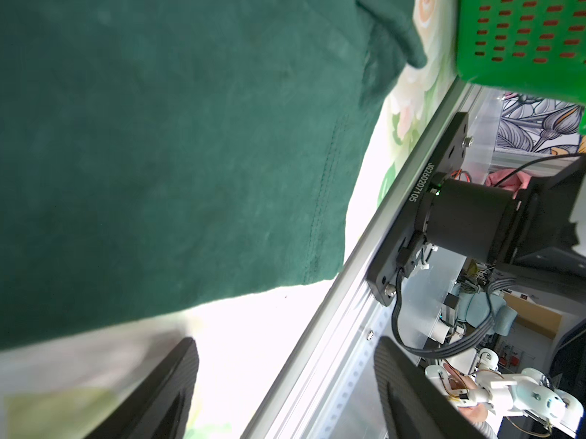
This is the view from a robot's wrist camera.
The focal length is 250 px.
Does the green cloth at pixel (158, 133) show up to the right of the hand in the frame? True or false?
False
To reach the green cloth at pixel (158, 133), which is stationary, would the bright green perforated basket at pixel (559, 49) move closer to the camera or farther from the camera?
closer
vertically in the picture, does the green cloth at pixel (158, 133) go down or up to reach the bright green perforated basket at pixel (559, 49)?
up
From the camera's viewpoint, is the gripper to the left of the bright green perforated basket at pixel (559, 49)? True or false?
True
